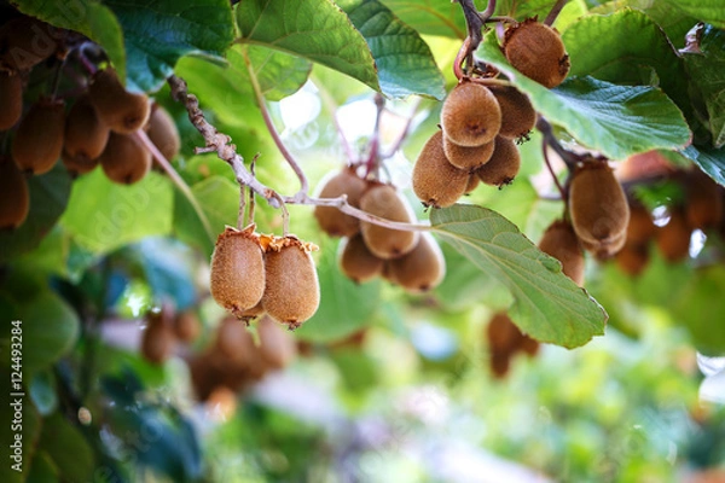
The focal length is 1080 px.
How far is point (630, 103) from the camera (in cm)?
74.7
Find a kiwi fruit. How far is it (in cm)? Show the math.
Position in the image: (290, 283)
Endpoints: (288, 236), (294, 327)
Apparent size = sqrt((294 - 288)**2 + (327 - 236)**2) = 91 px
Actual size ~ 6.3 cm
Distance = focal length * actual size / apparent size = 1080 * 6.3 / 91 = 74.8 cm
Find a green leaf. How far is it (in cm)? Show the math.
Position in the image: (601, 110)
Endpoints: (477, 52), (688, 141)
Apparent size = sqrt((688 - 477)**2 + (141 - 52)**2) = 229 px
Actual size ~ 15.1 cm
Distance = focal length * actual size / apparent size = 1080 * 15.1 / 229 = 71.2 cm
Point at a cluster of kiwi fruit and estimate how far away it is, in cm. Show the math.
Position in the image: (487, 120)
Endpoints: (427, 204), (552, 30)
Apparent size = sqrt((552 - 427)**2 + (204 - 30)**2) = 214 px
Actual size ~ 14.6 cm
Distance = focal length * actual size / apparent size = 1080 * 14.6 / 214 = 73.7 cm
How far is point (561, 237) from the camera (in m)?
0.862
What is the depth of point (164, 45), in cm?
73.2
